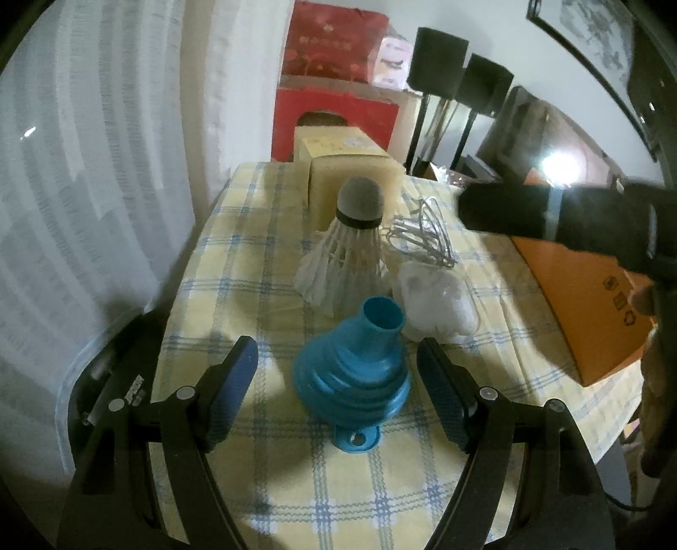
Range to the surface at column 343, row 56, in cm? 45.2 centimeters.
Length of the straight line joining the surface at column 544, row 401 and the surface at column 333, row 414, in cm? 16.6 centimeters.
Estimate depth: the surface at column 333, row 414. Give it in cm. 11.0 centimeters.
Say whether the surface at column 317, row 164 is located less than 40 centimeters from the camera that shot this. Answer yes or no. Yes.
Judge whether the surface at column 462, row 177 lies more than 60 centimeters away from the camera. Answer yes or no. Yes.
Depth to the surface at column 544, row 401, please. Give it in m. 0.134 meters.
